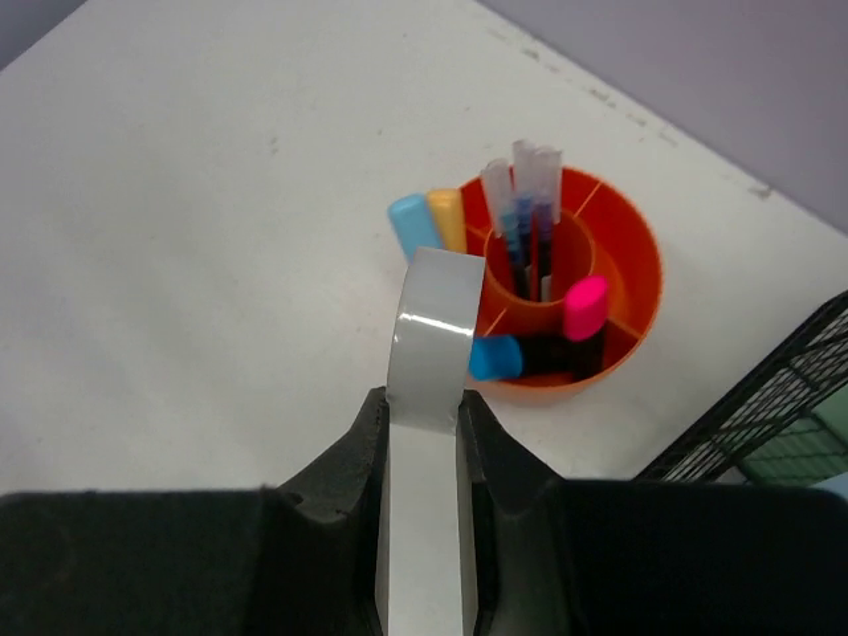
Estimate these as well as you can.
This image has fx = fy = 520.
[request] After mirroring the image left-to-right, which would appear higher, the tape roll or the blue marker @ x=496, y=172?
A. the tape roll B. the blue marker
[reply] B
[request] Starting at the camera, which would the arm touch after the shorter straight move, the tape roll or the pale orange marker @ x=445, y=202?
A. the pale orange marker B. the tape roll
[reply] B
